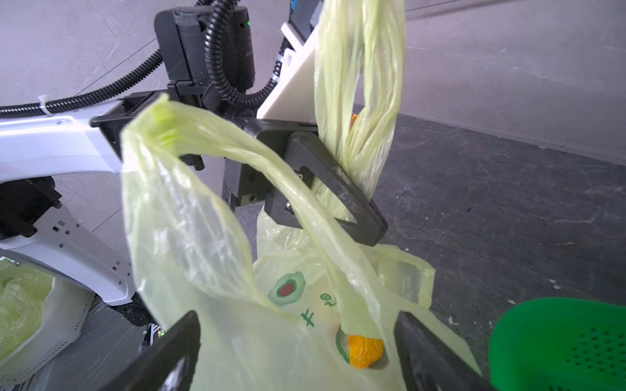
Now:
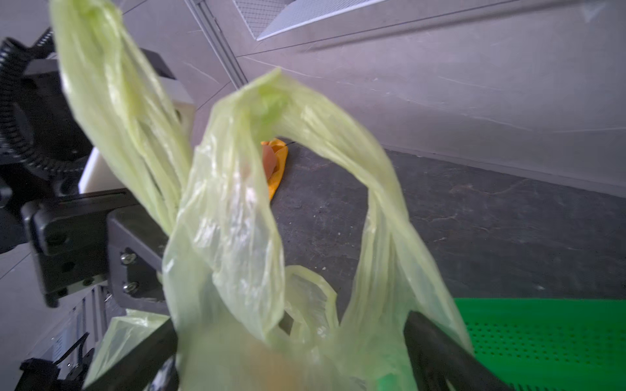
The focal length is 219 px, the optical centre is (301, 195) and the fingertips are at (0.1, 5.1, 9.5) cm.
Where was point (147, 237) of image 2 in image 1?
[323, 158]
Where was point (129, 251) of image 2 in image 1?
[304, 170]
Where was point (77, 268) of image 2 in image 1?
[256, 181]
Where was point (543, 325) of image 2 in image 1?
out of view
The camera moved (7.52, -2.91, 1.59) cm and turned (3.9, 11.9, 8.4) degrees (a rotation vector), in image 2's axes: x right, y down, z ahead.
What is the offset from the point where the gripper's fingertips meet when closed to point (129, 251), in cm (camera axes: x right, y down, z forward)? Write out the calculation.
In image 1: (304, 170)
Lens distortion: small
Without the rotation = (304, 170) rotated by (-3.9, -11.9, -8.4) degrees = (256, 188)
Shift in x = 256 - 129 = 127 px
Pixels from centre = 256 - 301 = -45 px
Depth = (focal length * move right - pixels from centre * move ahead) / shift = (219 * 7.52 - (-45) * 1.59) / 127 = (1646.88 - (-71.55)) / 127 = 1718.43 / 127 = 13.5 cm
Right of the camera ≈ -10.6 cm
Down from the camera ≈ 3.2 cm
From the fingertips = (right, down, depth) - fingertips = (-10.6, 3.2, 13.5) - (0.1, 5.1, 9.5) = (-10.7, -1.9, 4.0) cm
Between the fingers? no
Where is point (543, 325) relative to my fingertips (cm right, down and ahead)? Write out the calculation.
In image 1: out of view, so can't triangulate
Estimated depth ≈ 18.5 cm
Right of the camera ≈ 20.4 cm
Down from the camera ≈ 10.2 cm
From the fingertips = (right, down, depth) - fingertips = (20.4, 10.2, 18.5) - (0.1, 5.1, 9.5) = (20.3, 5.1, 9.0) cm
Between the fingers? no
